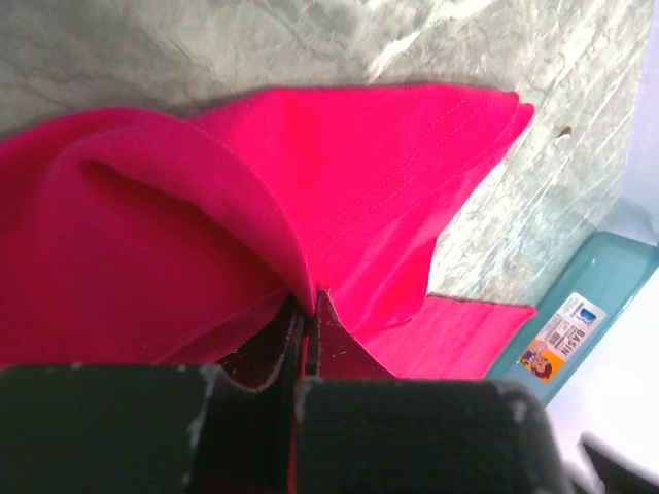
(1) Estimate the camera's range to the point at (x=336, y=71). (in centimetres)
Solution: Estimated at 10.8 cm.
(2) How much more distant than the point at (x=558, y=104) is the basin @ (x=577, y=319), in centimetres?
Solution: Around 30.8 cm, I think.
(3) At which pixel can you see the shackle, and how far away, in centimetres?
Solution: No shackle in view, so I can't say.
